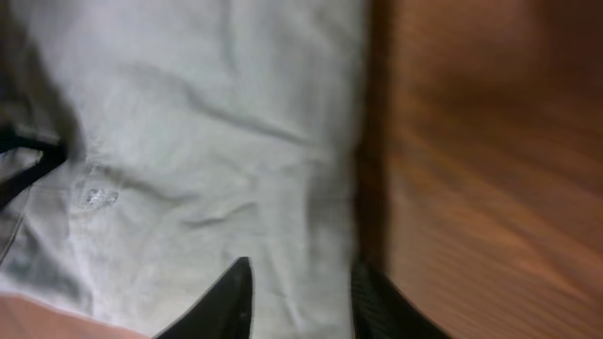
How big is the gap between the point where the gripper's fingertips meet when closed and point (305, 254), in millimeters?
97

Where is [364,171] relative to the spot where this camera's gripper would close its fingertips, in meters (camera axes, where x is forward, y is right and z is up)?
(0.083, 0.038, 0.033)

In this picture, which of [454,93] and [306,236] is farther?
[306,236]

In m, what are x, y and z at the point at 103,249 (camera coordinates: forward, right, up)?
(0.224, -0.144, -0.060)

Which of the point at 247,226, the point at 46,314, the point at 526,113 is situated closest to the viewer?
the point at 526,113

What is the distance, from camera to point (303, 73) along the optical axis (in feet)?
0.59

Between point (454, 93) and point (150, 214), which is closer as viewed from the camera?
point (454, 93)

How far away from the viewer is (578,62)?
0.494 ft

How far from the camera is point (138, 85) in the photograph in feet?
0.67

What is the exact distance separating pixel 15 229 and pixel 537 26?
1.232 ft

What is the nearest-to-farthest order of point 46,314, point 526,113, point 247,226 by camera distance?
point 526,113 → point 247,226 → point 46,314

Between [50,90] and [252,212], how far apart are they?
17.5 cm

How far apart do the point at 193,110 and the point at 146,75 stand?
41 millimetres

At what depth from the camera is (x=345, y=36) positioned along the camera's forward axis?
0.567 ft

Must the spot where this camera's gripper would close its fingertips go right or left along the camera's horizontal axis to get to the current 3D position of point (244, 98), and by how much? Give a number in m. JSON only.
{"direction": "left", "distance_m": 0.033}

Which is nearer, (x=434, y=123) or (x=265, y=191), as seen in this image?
(x=434, y=123)

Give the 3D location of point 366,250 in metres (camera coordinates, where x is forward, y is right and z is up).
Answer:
(0.182, 0.041, -0.049)

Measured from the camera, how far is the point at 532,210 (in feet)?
0.53

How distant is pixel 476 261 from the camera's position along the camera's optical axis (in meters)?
0.17

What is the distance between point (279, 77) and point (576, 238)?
0.18 metres

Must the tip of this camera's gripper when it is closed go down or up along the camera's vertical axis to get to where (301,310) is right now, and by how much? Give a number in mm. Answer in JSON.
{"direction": "down", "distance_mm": 56}

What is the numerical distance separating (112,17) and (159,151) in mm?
95

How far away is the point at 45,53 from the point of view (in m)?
0.22

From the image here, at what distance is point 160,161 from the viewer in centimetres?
20.6

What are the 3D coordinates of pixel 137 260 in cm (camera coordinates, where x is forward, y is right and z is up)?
(21.8, -11.6, -6.6)

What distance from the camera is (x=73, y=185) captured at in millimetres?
224

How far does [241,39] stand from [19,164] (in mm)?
196
